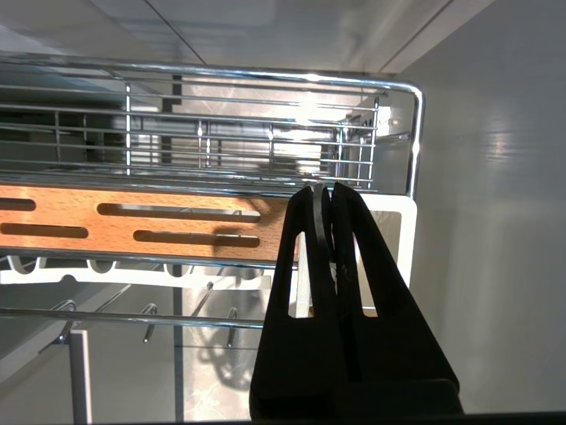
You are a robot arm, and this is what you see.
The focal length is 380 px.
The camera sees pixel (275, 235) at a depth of 0.269 m.
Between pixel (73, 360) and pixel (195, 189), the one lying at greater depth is pixel (73, 360).
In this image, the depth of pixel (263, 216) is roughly 0.268 m.
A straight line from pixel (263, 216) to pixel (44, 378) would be 0.336 m long.
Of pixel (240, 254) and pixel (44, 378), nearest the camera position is pixel (240, 254).
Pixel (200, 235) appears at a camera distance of 0.275 m.
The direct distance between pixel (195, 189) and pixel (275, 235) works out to 0.064 m.
